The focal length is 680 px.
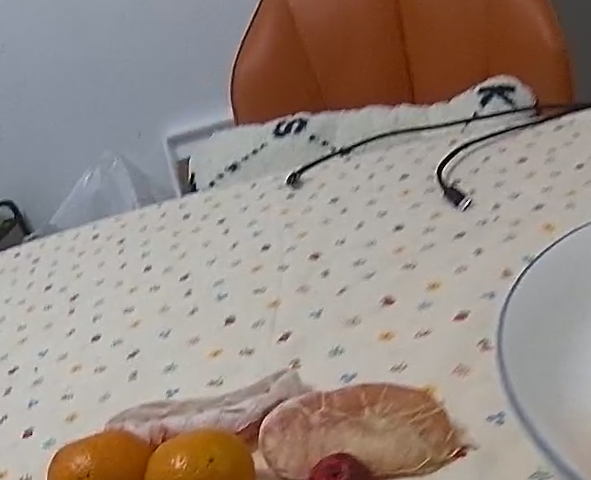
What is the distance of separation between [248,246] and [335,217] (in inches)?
2.44

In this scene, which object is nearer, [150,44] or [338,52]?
[338,52]

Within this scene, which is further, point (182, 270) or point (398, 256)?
point (182, 270)

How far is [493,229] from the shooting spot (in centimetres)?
38.8

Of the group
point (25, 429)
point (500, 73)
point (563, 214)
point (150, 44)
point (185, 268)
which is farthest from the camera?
point (150, 44)

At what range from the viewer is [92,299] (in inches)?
17.92

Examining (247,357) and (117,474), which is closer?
(117,474)

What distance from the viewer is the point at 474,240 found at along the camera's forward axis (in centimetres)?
38.2

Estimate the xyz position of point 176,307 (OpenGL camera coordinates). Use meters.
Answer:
(-0.071, -0.040, -0.406)

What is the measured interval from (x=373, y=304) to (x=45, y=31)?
1652mm

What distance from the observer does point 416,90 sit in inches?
36.44

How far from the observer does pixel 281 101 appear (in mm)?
944

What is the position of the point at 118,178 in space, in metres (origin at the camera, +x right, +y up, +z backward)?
(-0.430, 0.159, -1.663)

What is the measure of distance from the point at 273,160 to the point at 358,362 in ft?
1.93

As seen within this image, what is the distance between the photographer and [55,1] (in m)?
1.68

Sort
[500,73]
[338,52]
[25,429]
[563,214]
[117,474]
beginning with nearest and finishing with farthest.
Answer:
[117,474], [25,429], [563,214], [500,73], [338,52]

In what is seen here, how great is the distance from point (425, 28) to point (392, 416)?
2.461 ft

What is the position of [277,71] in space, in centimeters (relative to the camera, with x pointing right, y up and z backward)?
(-1.8, 23.6, -94.1)

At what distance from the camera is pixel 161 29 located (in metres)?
1.71

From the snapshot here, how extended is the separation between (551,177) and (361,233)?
13.7cm

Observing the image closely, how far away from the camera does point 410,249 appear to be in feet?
1.29

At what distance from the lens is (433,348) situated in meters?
0.30

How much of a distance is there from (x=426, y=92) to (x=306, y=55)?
172mm
